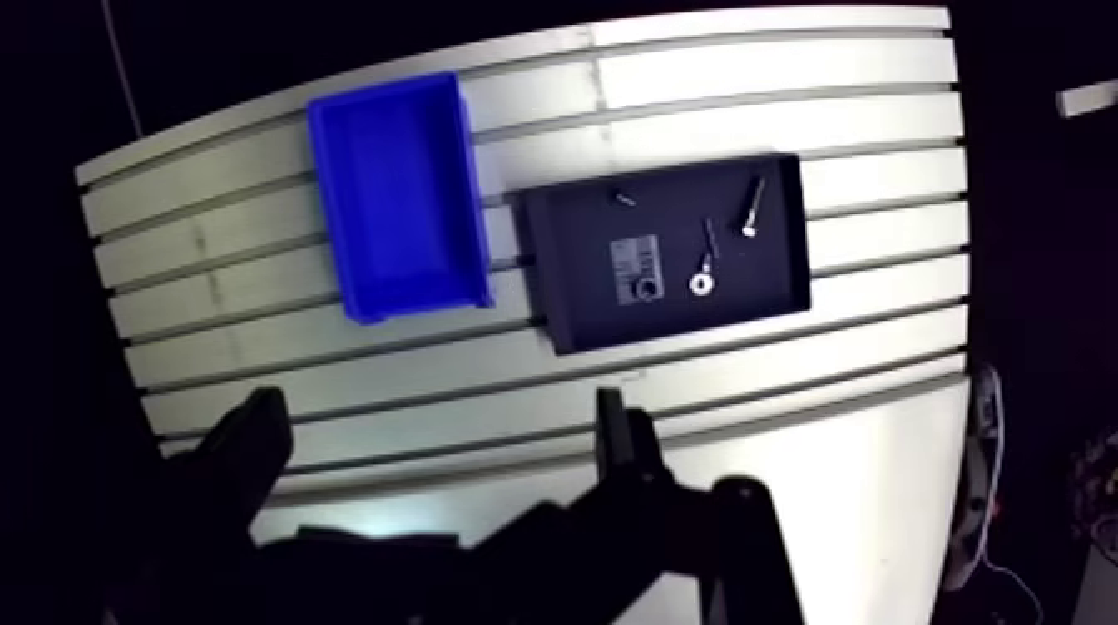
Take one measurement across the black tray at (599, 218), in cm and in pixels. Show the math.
Physical size: about 13.0 cm
Opposite edges: (659, 170), (686, 331)
Size in pixels = sqrt((686 - 659)^2 + (331 - 170)^2) = 163 px
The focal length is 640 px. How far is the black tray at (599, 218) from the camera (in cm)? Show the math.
Distance from the camera = focal length * physical size / size in pixels = 640 * 13.0 / 163 = 51.0 cm
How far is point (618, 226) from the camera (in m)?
0.481
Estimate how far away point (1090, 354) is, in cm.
153.9
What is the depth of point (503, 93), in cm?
45.4
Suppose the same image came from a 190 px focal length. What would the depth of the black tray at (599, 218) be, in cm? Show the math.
Distance from the camera = focal length * physical size / size in pixels = 190 * 13.0 / 163 = 15.2 cm
